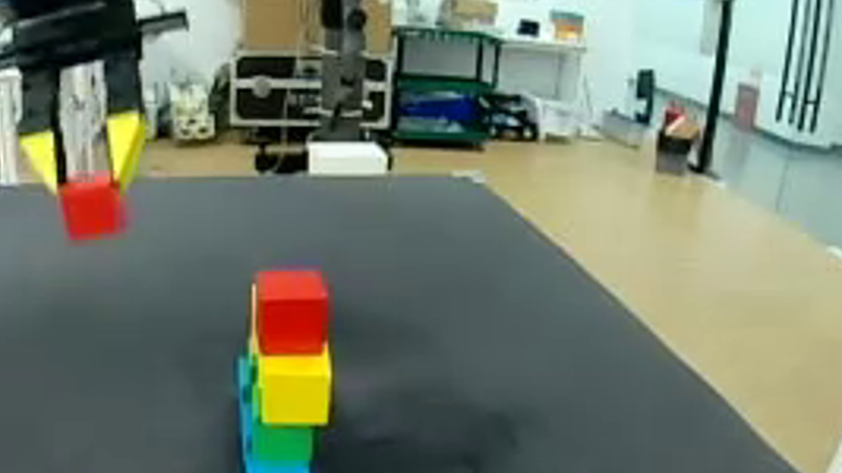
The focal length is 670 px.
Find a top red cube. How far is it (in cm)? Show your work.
Position in the image: (288, 294)
Edge pixels: (291, 272), (291, 354)
Size in the image = 354 − 272 = 82 px
Physical size ≈ 3.7 cm
Depth = focal length × physical size / size in the image = 670 × 3.7 / 82 = 30.2 cm
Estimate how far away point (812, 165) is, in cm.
324.2
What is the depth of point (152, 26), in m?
0.36
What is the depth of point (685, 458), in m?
0.38
